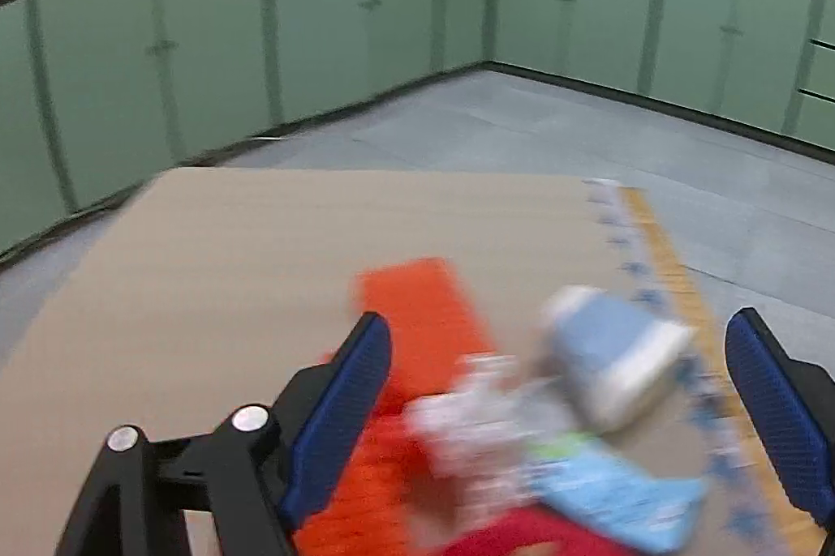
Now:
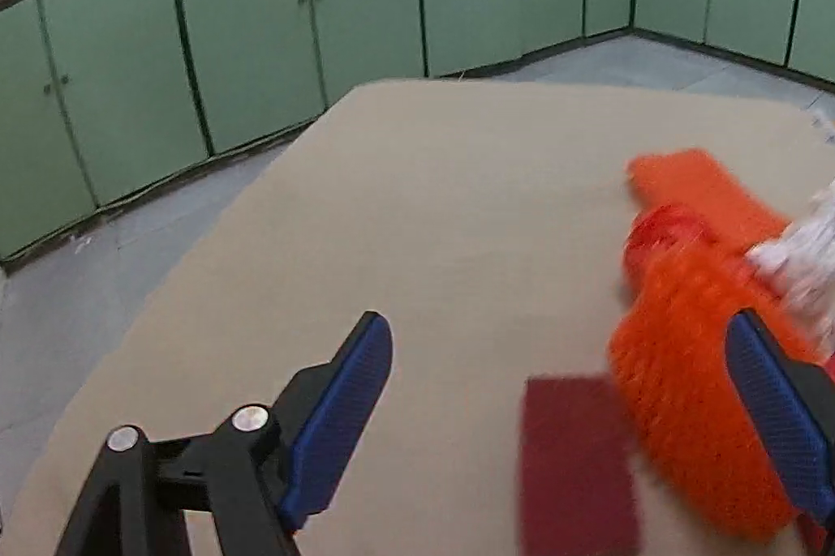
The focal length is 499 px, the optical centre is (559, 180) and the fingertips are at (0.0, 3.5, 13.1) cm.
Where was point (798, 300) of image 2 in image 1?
[456, 464]
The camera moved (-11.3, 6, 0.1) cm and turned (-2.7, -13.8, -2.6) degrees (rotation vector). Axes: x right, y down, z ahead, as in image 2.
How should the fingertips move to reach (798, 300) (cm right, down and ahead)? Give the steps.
Same point in image 1: (456, 464)
Lens distortion: too large to triangulate
Depth by eye ≈ 19.7 cm
Right of the camera ≈ 10.5 cm
Down from the camera ≈ 5.3 cm
Offset = (right, down, depth) - fingertips = (10.5, 5.3, 19.7) - (0.0, 3.5, 13.1) = (10.5, 1.8, 6.6) cm
Would the fingertips close on that exact spot? no
